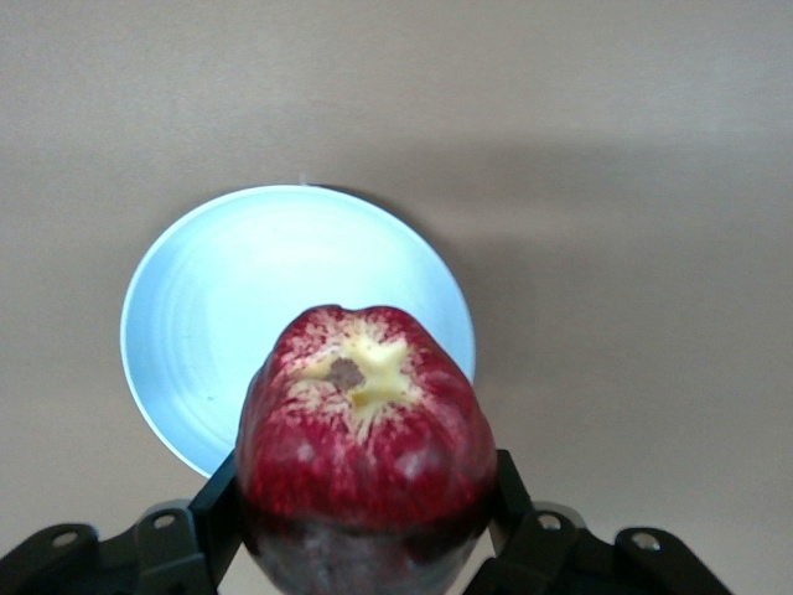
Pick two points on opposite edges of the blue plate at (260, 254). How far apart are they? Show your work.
Actual size ≈ 18.7 cm
Opposite edges: (124, 369), (436, 255)
Size in the image = √((436 − 124)² + (369 − 255)²) = 332 px
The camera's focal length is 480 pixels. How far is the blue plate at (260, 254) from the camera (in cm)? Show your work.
Distance from the camera = focal length × actual size / size in the image = 480 × 18.7 / 332 = 27.0 cm
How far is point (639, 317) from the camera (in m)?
0.299
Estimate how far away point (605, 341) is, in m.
0.303
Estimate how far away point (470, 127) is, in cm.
25.9
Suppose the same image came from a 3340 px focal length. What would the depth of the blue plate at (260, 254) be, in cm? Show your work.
Distance from the camera = focal length × actual size / size in the image = 3340 × 18.7 / 332 = 188.1 cm
